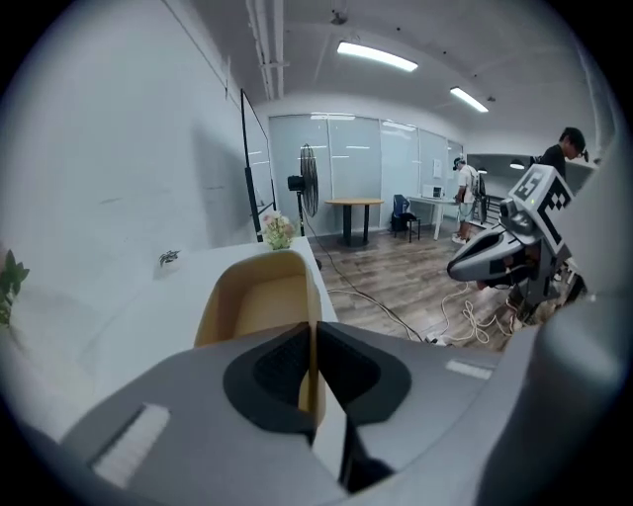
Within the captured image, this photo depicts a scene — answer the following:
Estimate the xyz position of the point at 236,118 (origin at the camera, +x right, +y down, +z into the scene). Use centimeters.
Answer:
(-88.9, -156.1, 131.6)

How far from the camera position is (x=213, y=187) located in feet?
2.963

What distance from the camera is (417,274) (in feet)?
5.121

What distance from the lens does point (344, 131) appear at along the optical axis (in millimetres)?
2429

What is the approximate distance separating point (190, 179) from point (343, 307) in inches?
56.44

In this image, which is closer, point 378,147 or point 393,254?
point 393,254

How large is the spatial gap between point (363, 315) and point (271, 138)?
3070mm

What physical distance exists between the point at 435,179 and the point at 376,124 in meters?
2.125

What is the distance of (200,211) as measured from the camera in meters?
0.747

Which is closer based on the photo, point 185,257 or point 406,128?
point 185,257

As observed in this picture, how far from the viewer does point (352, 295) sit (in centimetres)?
137.7

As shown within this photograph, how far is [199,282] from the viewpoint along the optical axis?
0.382m

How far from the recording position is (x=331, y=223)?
122.32 inches

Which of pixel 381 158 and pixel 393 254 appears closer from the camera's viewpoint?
pixel 393 254

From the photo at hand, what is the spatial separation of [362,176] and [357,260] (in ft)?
6.170

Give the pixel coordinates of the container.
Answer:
[258, 302]

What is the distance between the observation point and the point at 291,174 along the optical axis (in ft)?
8.616

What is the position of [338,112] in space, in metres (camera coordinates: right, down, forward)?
(0.521, -2.649, 2.252)
